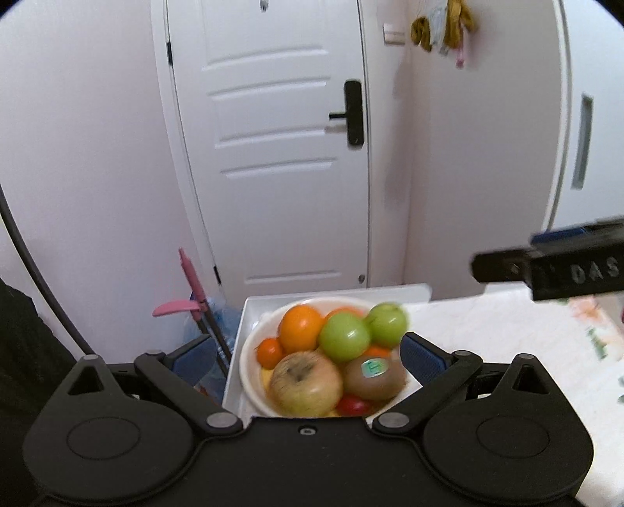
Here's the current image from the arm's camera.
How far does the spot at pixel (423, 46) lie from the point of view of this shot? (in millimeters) 690 millimeters
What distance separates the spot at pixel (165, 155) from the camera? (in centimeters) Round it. 102 centimeters
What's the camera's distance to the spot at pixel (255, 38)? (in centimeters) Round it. 84 centimeters
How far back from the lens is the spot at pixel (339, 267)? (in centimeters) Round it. 145 centimeters
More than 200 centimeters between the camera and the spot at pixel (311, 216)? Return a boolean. False
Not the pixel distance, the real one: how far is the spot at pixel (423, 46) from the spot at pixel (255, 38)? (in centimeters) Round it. 62 centimeters
